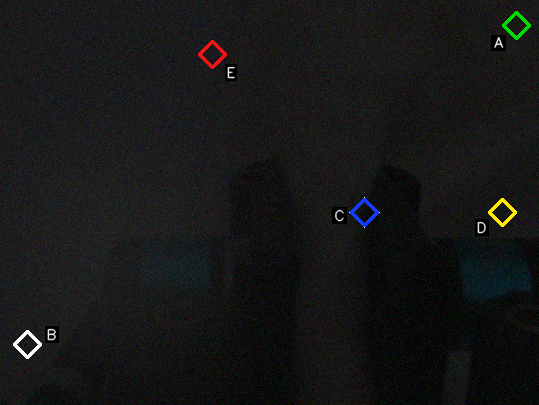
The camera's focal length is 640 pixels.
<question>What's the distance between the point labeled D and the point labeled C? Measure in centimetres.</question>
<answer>4.4 cm</answer>
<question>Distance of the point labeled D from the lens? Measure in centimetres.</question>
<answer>11.5 cm</answer>
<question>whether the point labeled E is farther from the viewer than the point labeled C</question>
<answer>yep</answer>
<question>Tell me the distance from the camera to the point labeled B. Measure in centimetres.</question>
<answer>10.6 cm</answer>
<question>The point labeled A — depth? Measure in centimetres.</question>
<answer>8.9 cm</answer>
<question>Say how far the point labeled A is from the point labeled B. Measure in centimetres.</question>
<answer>9.1 cm</answer>
